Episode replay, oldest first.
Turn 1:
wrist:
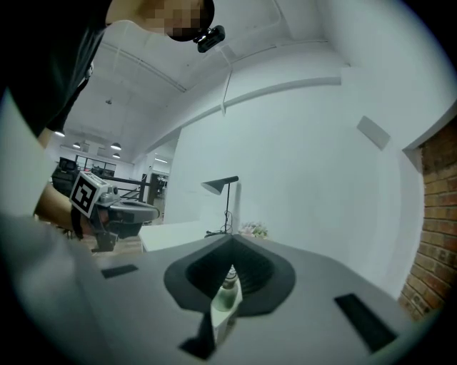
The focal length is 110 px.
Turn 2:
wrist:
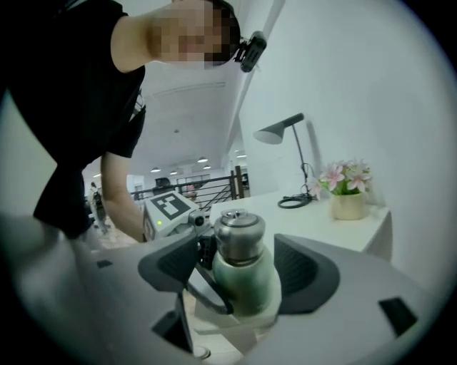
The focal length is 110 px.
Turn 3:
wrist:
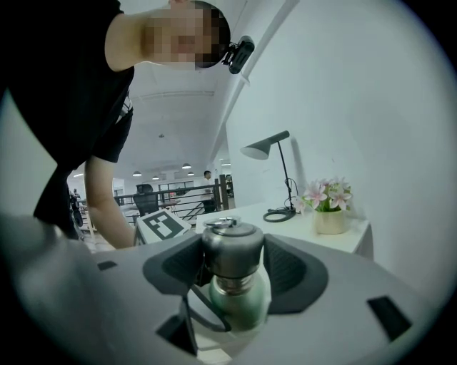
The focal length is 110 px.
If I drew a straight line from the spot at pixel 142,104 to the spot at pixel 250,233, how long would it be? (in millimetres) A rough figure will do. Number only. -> 3792
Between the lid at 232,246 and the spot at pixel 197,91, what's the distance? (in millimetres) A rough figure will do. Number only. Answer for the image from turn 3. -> 3426
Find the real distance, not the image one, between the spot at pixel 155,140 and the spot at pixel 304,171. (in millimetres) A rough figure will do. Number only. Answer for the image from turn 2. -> 4864
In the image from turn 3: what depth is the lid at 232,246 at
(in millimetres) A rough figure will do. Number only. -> 84
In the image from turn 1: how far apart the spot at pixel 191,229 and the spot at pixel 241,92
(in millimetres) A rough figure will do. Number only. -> 1488
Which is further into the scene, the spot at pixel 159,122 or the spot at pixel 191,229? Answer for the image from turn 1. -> spot at pixel 159,122
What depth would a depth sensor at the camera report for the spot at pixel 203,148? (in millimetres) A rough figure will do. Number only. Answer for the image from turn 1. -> 1268
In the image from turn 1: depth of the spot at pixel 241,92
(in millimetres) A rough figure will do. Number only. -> 1013
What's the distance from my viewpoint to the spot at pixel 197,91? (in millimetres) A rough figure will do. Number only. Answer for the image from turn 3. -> 2308
